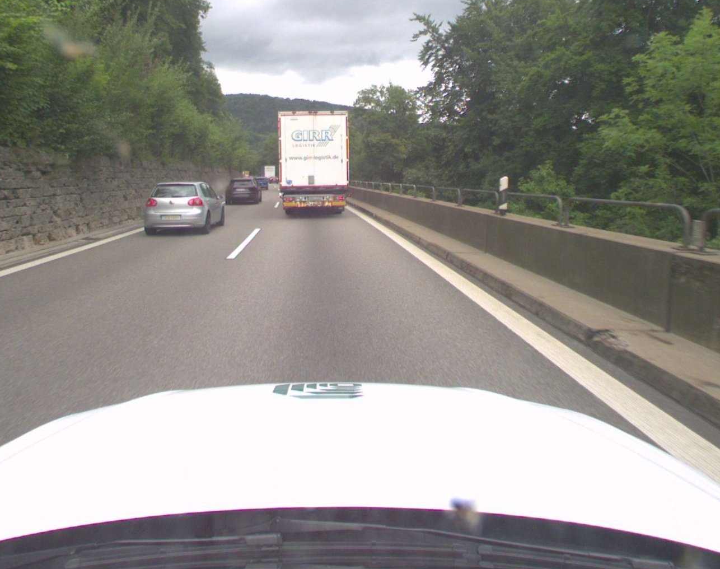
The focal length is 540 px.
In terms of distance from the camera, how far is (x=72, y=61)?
13.6 meters

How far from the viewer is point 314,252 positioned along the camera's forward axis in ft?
36.2

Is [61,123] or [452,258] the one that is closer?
[452,258]

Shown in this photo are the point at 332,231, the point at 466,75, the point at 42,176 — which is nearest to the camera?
the point at 42,176

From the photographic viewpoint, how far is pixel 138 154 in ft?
66.3

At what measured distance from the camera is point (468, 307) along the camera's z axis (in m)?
6.66

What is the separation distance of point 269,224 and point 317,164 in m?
2.91

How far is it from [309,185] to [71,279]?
38.1 feet

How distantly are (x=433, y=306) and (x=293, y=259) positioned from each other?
166 inches

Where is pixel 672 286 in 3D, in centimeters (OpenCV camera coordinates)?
(271, -2, 513)

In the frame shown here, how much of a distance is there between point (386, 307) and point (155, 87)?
1588 centimetres

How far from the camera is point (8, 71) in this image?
10.5m

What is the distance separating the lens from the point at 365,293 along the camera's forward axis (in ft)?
23.6

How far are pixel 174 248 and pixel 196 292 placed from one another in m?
4.92

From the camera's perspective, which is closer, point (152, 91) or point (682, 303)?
point (682, 303)

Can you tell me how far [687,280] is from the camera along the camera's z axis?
16.2ft

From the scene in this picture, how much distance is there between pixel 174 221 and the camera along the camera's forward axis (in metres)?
13.1

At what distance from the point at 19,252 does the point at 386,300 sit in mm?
8315

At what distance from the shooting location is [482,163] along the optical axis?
31570 millimetres

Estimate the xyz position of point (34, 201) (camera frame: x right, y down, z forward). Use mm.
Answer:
(-7548, -1841, 11818)

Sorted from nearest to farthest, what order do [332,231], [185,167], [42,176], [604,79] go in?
[42,176] → [332,231] → [604,79] → [185,167]

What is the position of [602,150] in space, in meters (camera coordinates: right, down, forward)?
(9.58, -5.31, 22.02)

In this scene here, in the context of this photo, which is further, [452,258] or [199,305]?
[452,258]
